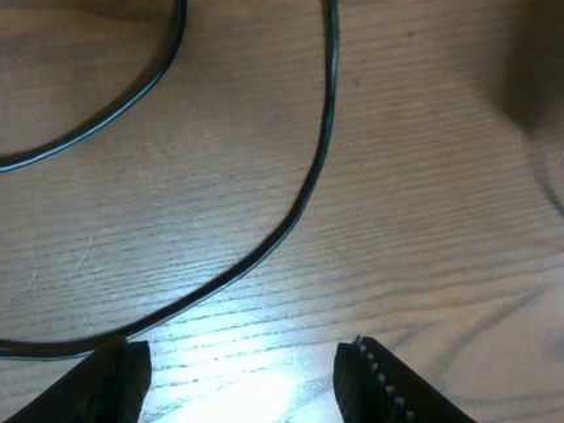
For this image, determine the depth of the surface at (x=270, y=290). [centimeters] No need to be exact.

Around 23cm.

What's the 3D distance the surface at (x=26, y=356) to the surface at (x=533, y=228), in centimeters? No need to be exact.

Looks like 29cm.

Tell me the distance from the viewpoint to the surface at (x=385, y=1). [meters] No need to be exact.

Close to 0.22m.

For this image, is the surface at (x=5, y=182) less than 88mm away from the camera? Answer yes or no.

No

